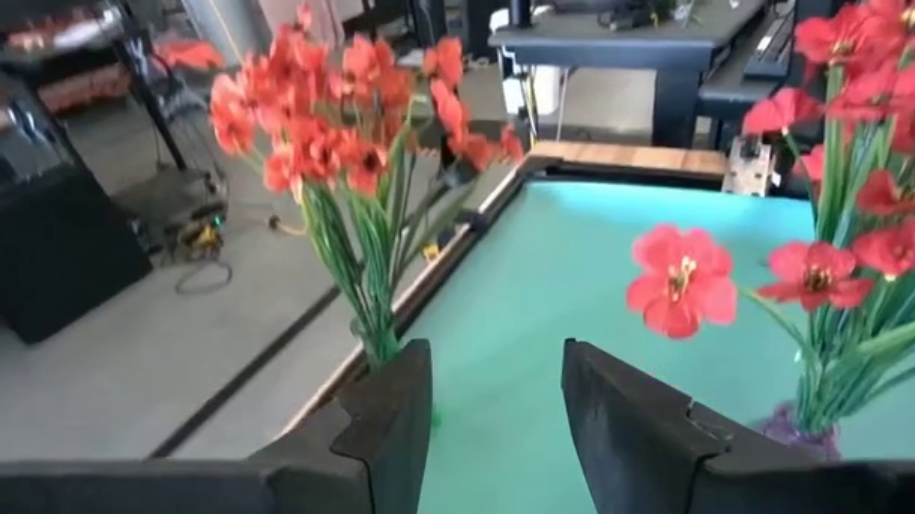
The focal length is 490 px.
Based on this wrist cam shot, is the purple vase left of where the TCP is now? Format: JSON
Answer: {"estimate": false}
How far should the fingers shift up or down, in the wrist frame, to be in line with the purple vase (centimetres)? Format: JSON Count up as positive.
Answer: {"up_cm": -11.2}
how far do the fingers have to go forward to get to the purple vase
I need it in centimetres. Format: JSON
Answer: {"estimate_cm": 12.6}
